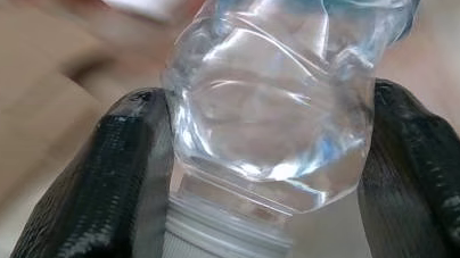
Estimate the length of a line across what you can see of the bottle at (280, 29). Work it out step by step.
Physical size ~ 4.0 cm
Endpoints: (206, 3), (375, 63)
Size in pixels = sqrt((375 - 206)**2 + (63 - 3)**2) = 179 px
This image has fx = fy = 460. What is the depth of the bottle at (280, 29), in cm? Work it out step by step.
Distance from the camera = focal length * physical size / size in pixels = 460 * 4.0 / 179 = 10.3 cm
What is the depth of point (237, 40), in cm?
9.6
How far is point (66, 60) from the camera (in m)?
0.246
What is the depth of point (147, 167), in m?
0.072
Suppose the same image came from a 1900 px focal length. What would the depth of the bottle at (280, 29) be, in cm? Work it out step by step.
Distance from the camera = focal length * physical size / size in pixels = 1900 * 4.0 / 179 = 42.5 cm
